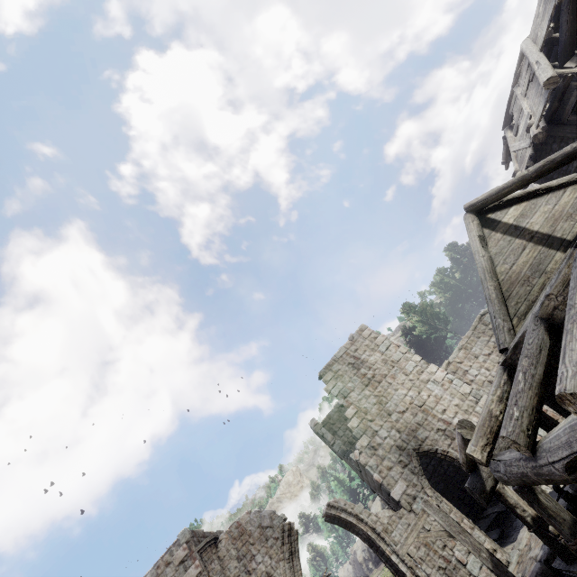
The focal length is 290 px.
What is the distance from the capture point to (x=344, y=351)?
1641 centimetres

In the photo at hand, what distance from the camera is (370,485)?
1576cm

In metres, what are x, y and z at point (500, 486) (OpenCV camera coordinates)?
(5.46, 5.09, 7.43)

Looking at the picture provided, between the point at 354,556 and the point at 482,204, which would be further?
the point at 354,556

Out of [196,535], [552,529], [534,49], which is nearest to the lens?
[552,529]

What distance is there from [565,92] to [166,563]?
87.0 ft

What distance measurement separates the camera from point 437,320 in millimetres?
48125

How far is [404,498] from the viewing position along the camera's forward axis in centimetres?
1156

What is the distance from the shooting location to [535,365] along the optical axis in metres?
4.84

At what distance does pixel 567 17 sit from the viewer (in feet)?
42.2

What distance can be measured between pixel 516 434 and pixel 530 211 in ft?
28.2

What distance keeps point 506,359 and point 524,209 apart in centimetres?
610

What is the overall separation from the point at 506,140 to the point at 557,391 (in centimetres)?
2366

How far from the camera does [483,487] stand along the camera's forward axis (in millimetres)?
7406

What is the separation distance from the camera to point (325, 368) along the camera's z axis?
52.7ft

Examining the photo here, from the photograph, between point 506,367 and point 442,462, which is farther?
point 442,462

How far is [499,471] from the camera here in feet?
18.6

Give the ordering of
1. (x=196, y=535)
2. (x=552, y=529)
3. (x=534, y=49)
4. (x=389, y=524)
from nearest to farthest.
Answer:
1. (x=552, y=529)
2. (x=389, y=524)
3. (x=196, y=535)
4. (x=534, y=49)

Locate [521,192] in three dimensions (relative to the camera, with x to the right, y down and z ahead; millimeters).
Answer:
(8135, -3352, 10070)

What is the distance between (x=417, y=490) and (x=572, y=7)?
21.7 metres

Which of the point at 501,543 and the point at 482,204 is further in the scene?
the point at 501,543

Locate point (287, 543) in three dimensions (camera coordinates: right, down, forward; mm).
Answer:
(-54, 10145, 11492)

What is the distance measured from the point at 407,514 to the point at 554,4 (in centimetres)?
2259
